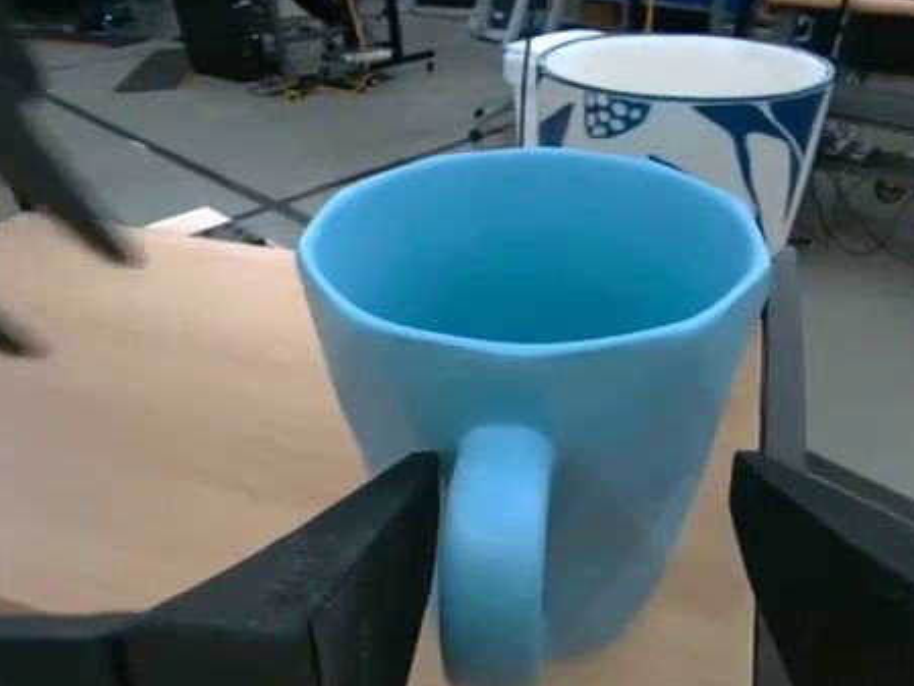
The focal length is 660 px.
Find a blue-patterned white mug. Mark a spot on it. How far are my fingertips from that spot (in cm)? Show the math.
Where the fingertips would meet: at (593, 475), depth ≈ 10.9 cm
Blue-patterned white mug: at (701, 102), depth ≈ 16.1 cm
Forward = object depth − fingertip depth = 16.1 − 10.9 = 5.2 cm
Right of the fingertips ≈ 3.2 cm
Down from the fingertips ≈ -8.2 cm
Straight-line distance = √(forward² + right² + down²) = √(5.2² + 3.2² + (-8.2)²) = 10.2 cm
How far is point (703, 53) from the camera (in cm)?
20.4
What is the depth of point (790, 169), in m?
0.178
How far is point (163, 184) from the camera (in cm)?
295.6
